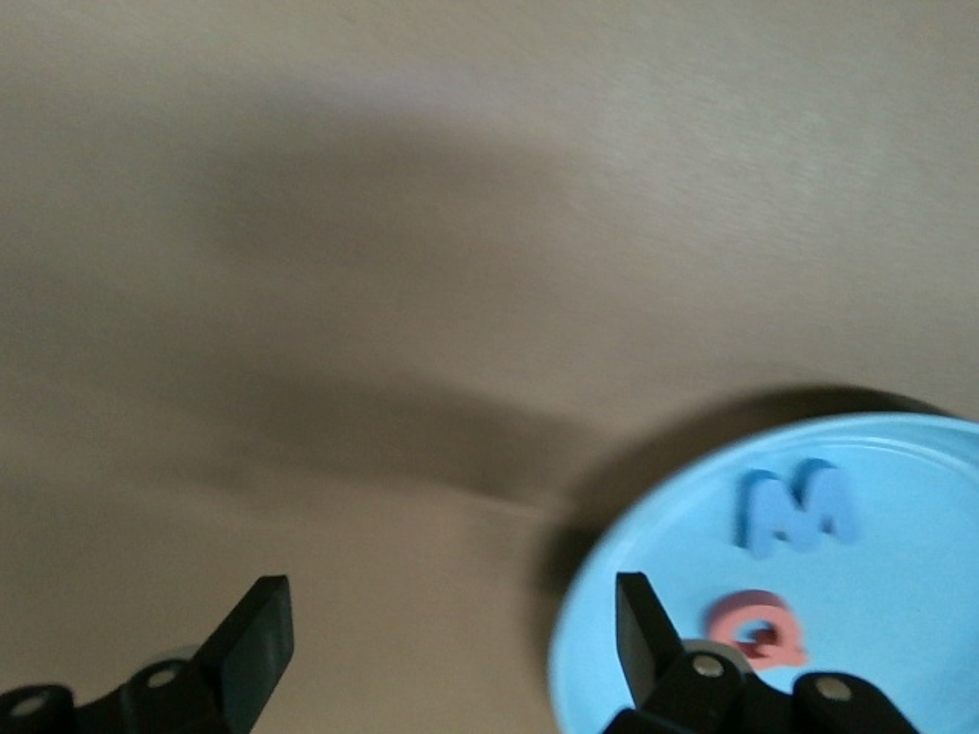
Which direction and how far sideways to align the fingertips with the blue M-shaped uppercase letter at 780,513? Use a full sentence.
To line the gripper up with the blue M-shaped uppercase letter at 780,513, it needs to move 10.8 centimeters right.

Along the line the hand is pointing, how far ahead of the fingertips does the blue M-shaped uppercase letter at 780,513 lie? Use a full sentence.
The approach depth from the fingertips to the blue M-shaped uppercase letter at 780,513 is about 3.5 centimeters.

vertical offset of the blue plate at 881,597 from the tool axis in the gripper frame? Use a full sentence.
The up/down offset of the blue plate at 881,597 from the tool axis, in the gripper's own frame, is 3.0 centimeters down.

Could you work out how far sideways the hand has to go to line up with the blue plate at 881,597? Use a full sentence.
The TCP must translate sideways to align with the blue plate at 881,597, by 15.5 centimeters right.

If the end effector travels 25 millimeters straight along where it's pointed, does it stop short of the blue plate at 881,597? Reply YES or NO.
YES.

